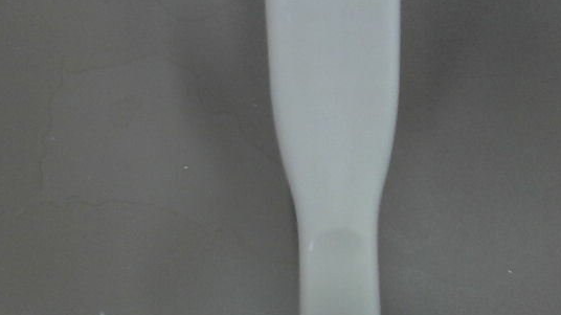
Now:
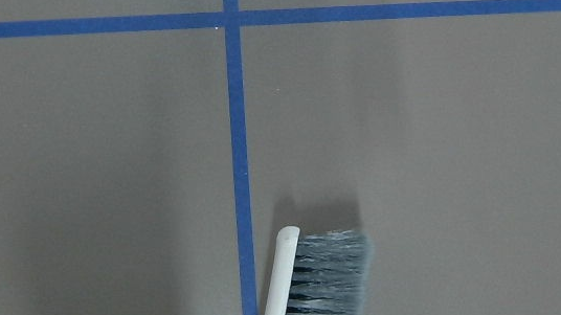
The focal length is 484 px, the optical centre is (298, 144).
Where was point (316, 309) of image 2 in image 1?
out of view
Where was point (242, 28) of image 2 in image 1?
out of view
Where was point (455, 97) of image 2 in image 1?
out of view
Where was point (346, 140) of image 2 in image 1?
out of view
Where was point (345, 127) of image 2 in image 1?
out of view
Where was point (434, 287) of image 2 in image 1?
out of view
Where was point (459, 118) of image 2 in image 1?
out of view
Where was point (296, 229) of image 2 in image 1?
out of view
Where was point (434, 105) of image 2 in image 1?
out of view
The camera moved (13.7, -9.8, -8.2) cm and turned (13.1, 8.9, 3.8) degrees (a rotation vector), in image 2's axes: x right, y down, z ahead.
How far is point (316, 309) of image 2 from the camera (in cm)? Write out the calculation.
Same point in image 1: out of view, so can't triangulate
Depth by eye: about 30.8 cm
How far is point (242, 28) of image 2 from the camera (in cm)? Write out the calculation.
Same point in image 1: out of view, so can't triangulate
Depth by eye: about 32.0 cm
